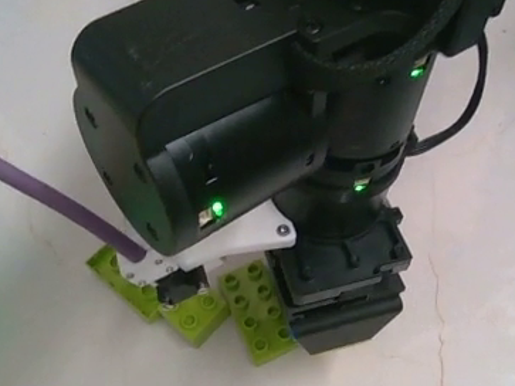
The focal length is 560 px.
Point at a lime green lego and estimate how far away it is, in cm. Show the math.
Position in the image: (254, 302)
Edge pixels: (240, 268), (277, 357)
Span in the image = √((277 - 240)² + (357 - 268)²) = 96 px
Actual span ≈ 6.4 cm
Distance from the camera = focal length · actual span / span in the image = 560 · 6.4 / 96 = 37.3 cm
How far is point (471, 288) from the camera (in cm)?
36.7
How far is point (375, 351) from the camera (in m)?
0.35
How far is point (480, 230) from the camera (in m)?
0.39
